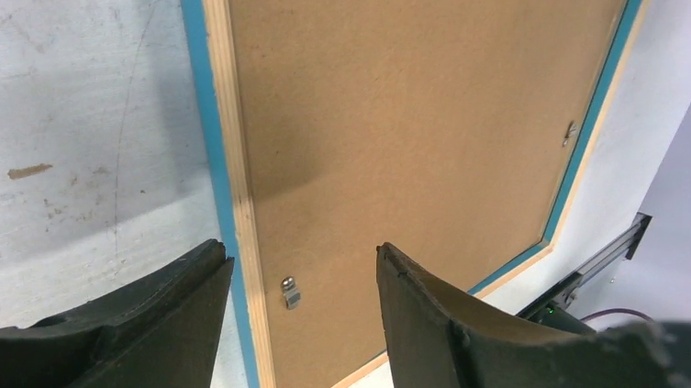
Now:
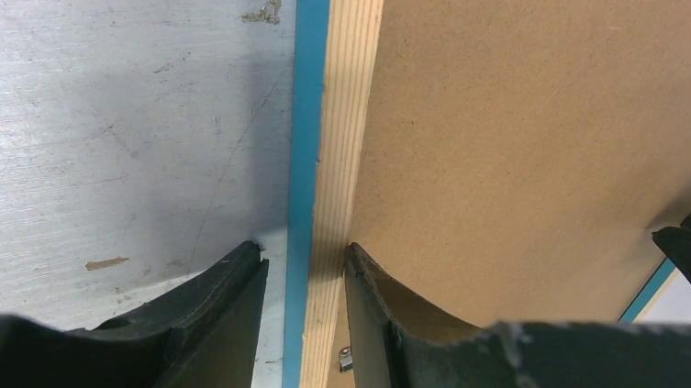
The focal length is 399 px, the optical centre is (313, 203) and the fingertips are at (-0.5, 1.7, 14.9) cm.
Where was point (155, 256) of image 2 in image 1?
[80, 163]
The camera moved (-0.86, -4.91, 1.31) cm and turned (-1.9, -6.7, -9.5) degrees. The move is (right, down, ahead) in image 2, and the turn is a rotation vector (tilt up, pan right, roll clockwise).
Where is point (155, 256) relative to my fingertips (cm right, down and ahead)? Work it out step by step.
Match in image 1: (80, 163)
Lens distortion: small
Without the rotation = (80, 163) rotated by (1.9, 6.7, 9.5) degrees = (148, 120)
Shift in y = 120 - 256 = -136 px
Pixels from centre = 120 - 203 = -83 px
Depth = (focal length × move down - pixels from centre × move ahead) / shift = (399 × (-4.91) - (-83) × 1.31) / (-136) = (-1959.09 - (-108.73)) / (-136) = -1850.36 / (-136) = 13.6 cm
Right of the camera = (x - centre x) × depth / focal length = (155 - 313) × 13.6 / 399 = -5.4 cm
Down from the camera = (y - centre y) × depth / focal length = (256 - 203) × 13.6 / 399 = 1.8 cm
Offset = (right, down, depth) - fingertips = (-5.4, 1.8, 13.6) - (-0.5, 1.7, 14.9) = (-4.9, 0.1, -1.3) cm
Between the fingers? maybe
